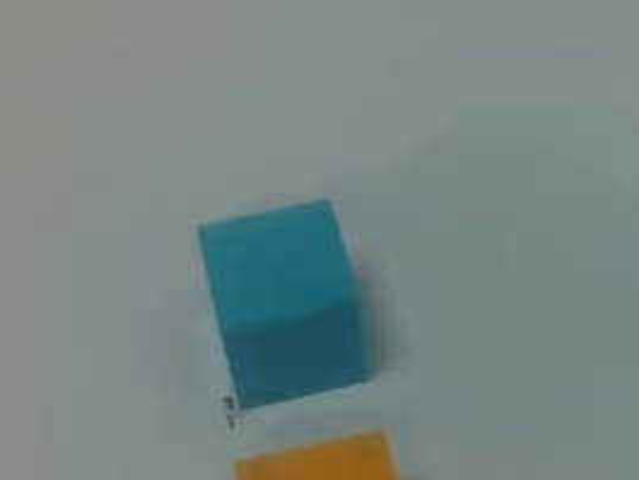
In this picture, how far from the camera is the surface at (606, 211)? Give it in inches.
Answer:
~19.6 inches
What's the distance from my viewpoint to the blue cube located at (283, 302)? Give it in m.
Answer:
~0.420 metres
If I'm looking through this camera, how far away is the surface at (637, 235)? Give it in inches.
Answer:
~19.2 inches
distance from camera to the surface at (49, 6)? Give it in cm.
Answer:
~58.8 centimetres
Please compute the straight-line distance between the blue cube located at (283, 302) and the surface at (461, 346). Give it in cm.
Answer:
~7.1 centimetres
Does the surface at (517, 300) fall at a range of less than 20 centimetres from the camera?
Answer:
no
